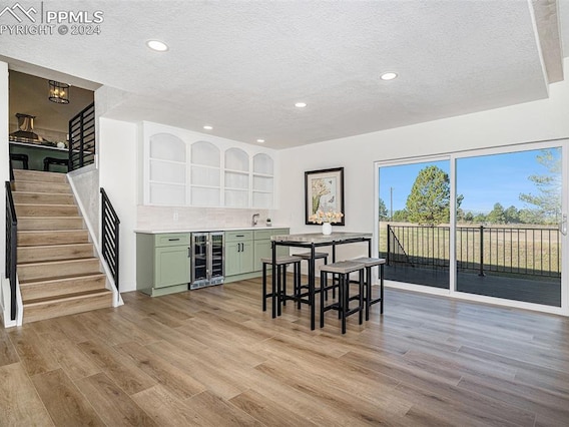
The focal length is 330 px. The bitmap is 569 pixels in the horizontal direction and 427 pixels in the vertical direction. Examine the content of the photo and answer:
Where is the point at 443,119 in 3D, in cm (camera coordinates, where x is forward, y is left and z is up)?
(458, -228, 134)

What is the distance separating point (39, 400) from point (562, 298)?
5053mm

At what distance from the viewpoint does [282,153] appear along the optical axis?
6.96 meters

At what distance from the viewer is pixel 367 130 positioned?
527cm

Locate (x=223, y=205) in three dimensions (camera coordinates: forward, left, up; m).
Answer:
(6.13, 1.12, 0.14)

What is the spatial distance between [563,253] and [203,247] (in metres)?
4.84

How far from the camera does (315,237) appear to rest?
12.2 feet

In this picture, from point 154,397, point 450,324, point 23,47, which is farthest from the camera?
point 450,324

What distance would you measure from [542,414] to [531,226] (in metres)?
2.77

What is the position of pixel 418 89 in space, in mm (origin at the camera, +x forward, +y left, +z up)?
(3471, -1451, 1340)

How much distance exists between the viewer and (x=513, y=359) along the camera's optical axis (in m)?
2.56

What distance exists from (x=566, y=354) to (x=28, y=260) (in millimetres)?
6006

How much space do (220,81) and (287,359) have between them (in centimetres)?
273

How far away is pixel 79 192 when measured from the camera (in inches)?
221

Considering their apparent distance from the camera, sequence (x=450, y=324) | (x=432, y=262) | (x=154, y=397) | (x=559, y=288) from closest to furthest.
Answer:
(x=154, y=397) < (x=450, y=324) < (x=559, y=288) < (x=432, y=262)

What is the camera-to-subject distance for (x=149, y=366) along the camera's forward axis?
2582mm

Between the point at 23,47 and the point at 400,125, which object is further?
the point at 400,125

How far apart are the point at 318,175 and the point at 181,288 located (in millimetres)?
3085

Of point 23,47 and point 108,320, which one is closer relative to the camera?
point 23,47

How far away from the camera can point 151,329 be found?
341 cm

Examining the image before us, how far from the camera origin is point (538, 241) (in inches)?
154

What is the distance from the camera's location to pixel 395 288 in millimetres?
5069
